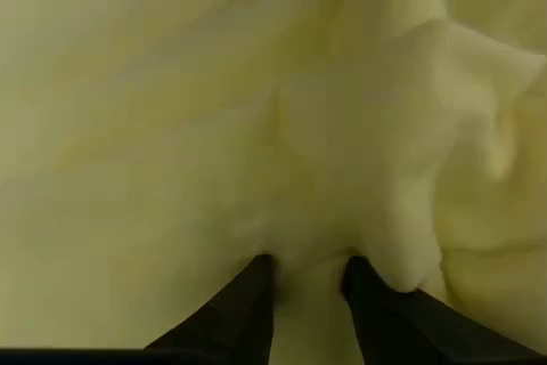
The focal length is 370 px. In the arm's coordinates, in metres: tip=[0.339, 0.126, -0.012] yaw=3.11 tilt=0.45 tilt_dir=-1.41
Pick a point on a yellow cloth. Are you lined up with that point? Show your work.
Yellow cloth: at (308, 246)
Going straight down, the gripper lands at: (308, 270)
Offset right in the picture ~ 0.000 m
Offset up in the picture ~ 0.007 m
Picture right, in the arm's axes = (cos(yaw), sin(yaw)) = (cos(3.11), sin(3.11)) = (-1.000, 0.032)
Picture up, in the arm's axes = (-sin(yaw), cos(yaw)) = (-0.032, -1.000)
Move = offset right * picture right + offset up * picture up = 0.000 * (-1.000, 0.032) + 0.007 * (-0.032, -1.000) = (0.000, -0.007) m
New position = tip + move = (0.339, 0.126) + (0.000, -0.007) = (0.339, 0.119) m
Length of the move = sqrt(0.000**2 + (-0.007)**2) = 0.007 m
Lined up (within 0.02 m)? 0.007 < 0.02, so yes
